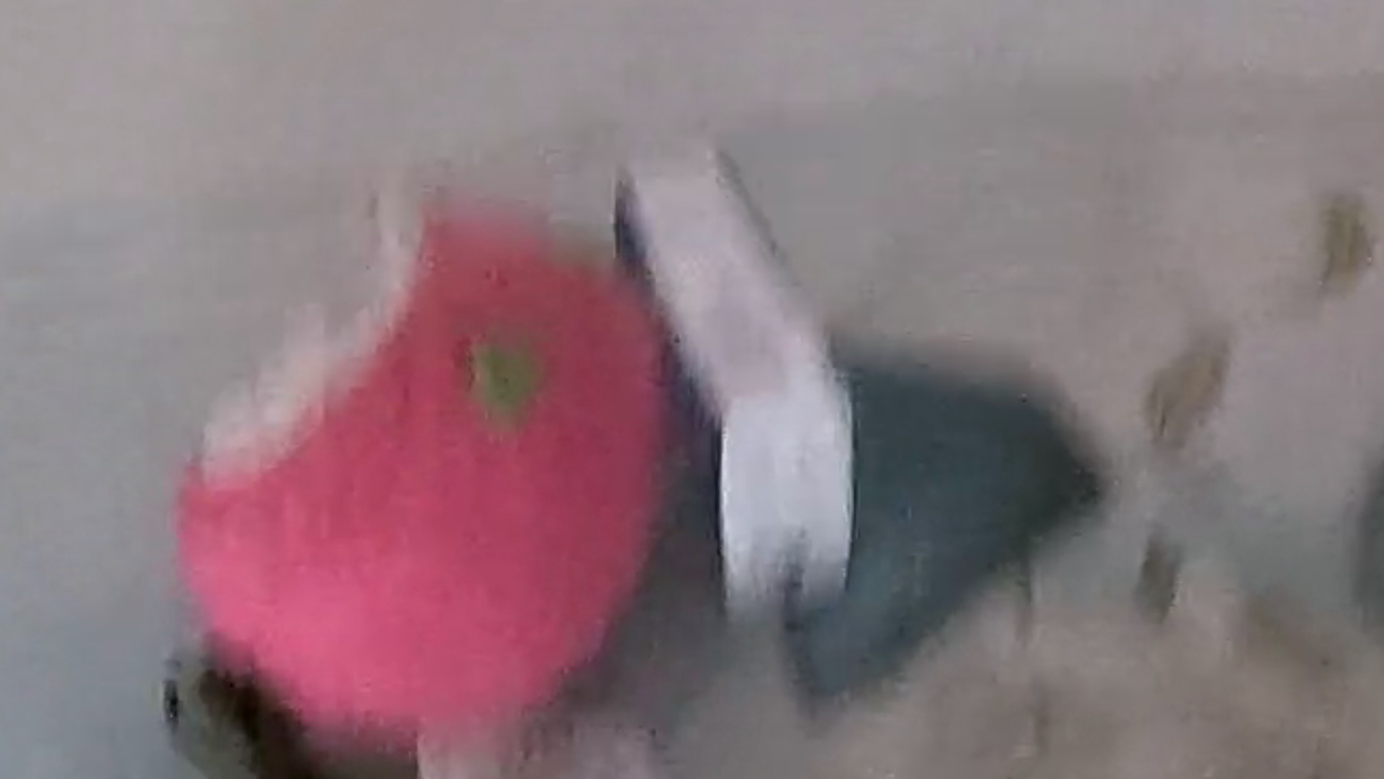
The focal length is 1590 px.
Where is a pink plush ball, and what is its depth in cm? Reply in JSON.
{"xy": [426, 550], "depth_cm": 24.6}
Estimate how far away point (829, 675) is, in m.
0.30
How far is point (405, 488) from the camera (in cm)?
24.1
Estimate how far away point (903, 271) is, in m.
0.37
